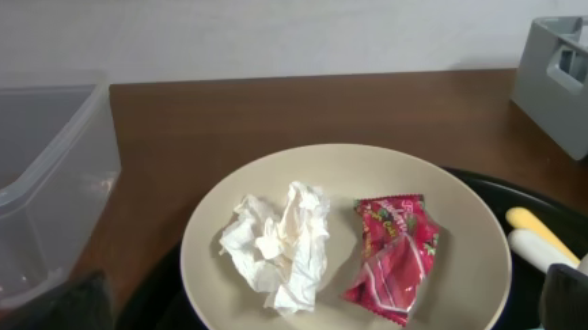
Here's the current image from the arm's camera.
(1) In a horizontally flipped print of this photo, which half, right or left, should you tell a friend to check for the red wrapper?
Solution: left
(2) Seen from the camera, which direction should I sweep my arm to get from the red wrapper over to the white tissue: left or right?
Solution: left
